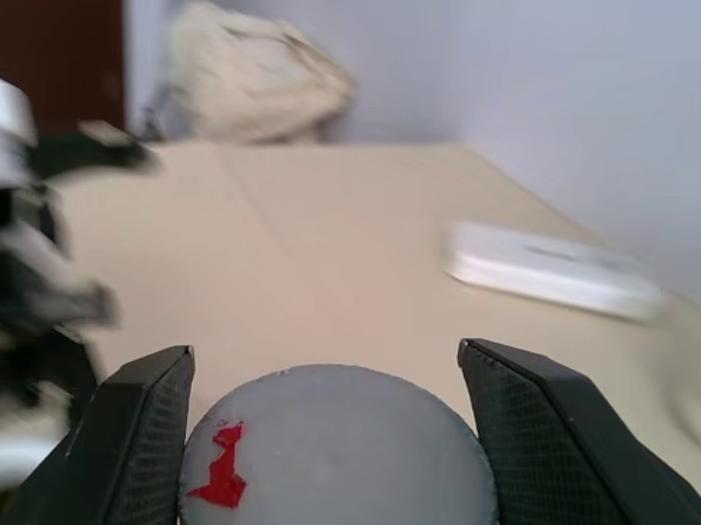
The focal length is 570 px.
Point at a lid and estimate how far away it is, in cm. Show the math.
Position in the image: (334, 502)
Edges: (179, 509), (497, 509)
Size in the image = 497 - 179 = 318 px
True size ≈ 4.5 cm
Depth = focal length × true size / size in the image = 570 × 4.5 / 318 = 8.1 cm
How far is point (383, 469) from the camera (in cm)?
8.3
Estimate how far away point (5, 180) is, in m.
0.145
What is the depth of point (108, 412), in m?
0.073
